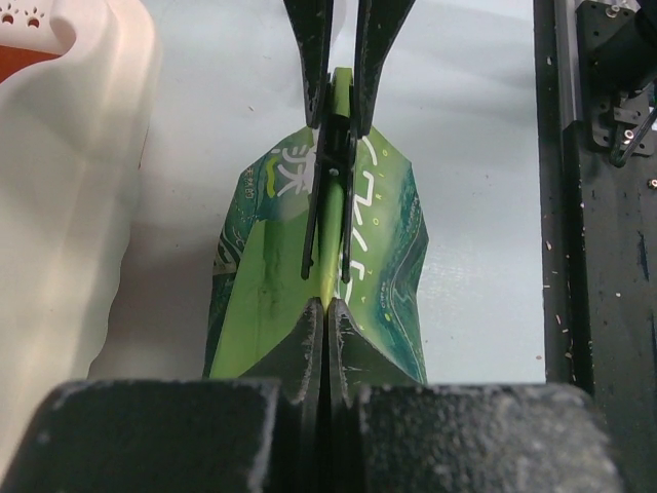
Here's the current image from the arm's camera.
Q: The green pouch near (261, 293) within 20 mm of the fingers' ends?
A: no
